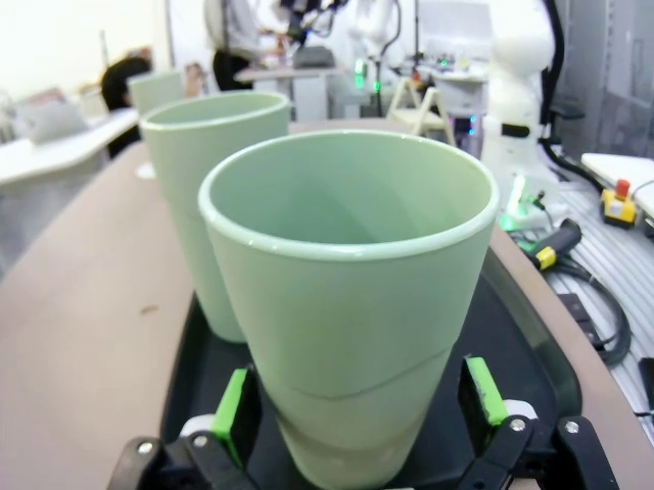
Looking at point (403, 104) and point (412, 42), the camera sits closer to point (403, 104).
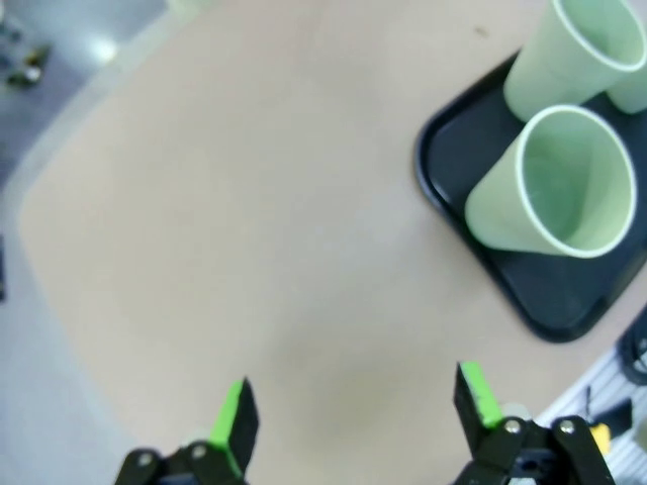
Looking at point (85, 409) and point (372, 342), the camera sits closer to point (372, 342).
